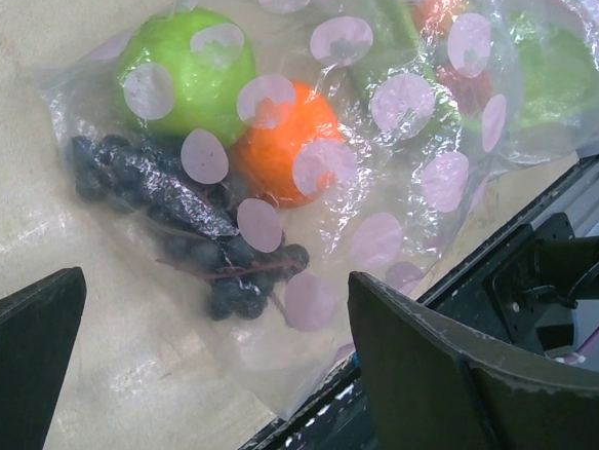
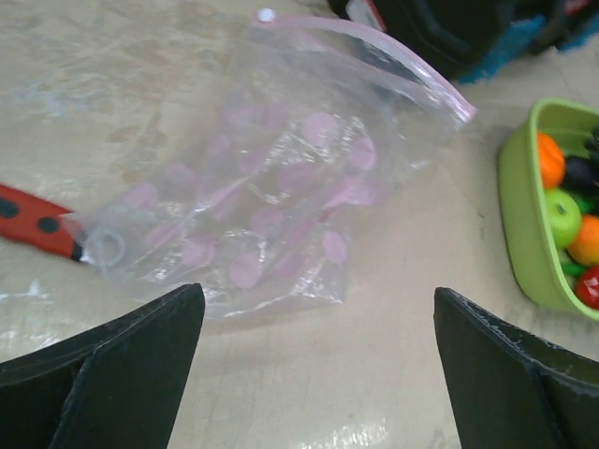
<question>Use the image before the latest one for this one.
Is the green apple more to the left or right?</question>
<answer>Left.</answer>
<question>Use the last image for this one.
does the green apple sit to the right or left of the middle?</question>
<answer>Right.</answer>
